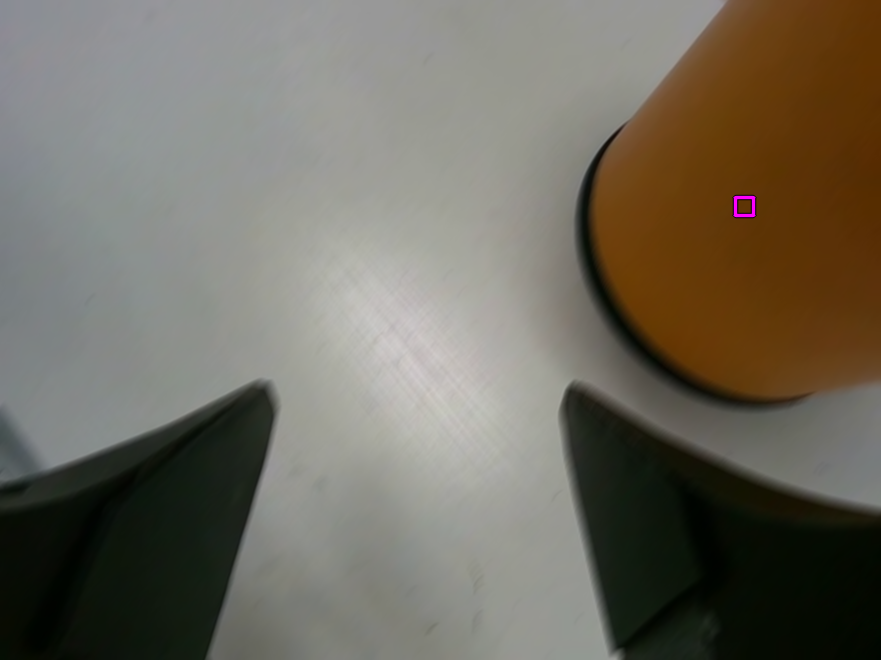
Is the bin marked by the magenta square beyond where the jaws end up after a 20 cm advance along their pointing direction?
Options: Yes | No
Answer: No
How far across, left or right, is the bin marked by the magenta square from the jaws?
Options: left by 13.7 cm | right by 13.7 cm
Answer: right by 13.7 cm
